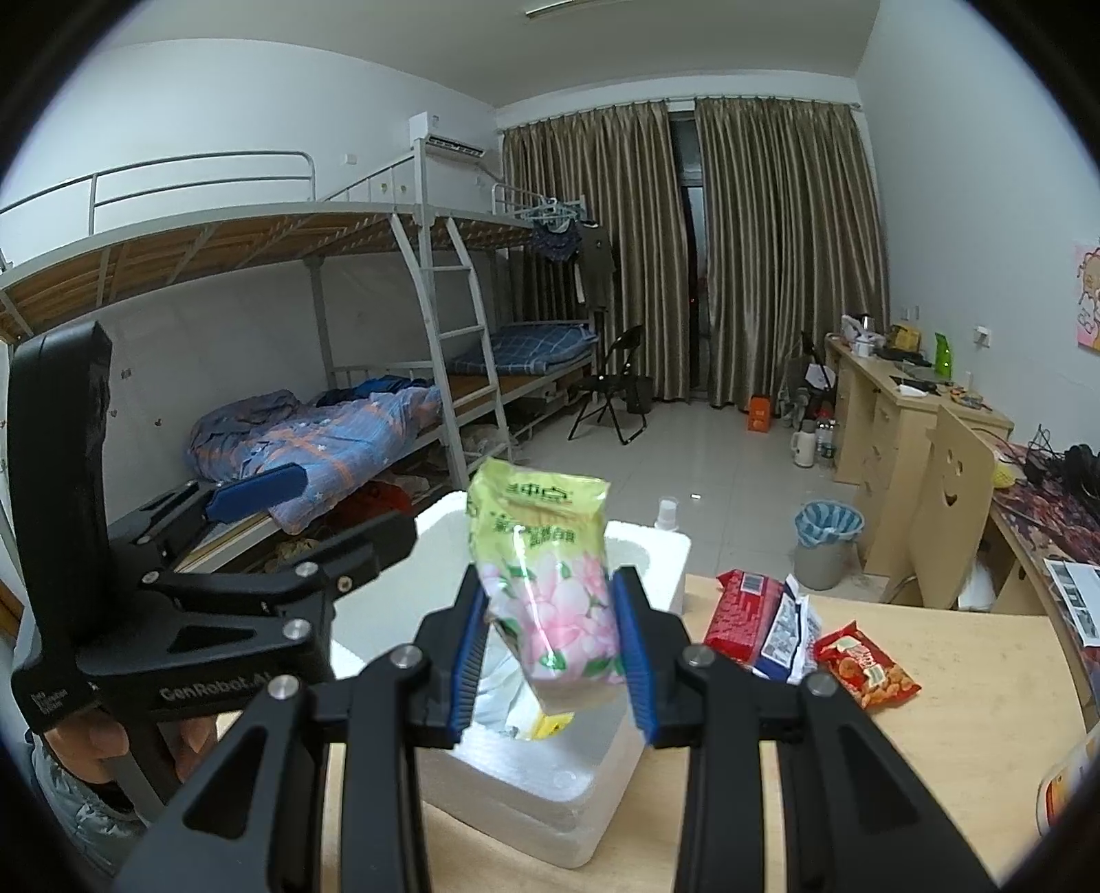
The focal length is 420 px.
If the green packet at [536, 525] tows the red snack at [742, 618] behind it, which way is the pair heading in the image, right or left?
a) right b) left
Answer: b
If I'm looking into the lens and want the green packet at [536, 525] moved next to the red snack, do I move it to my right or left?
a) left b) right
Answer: a
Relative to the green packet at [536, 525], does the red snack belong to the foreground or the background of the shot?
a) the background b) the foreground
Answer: a
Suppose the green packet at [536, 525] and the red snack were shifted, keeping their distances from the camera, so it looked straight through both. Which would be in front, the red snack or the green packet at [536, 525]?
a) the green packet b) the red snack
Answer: a
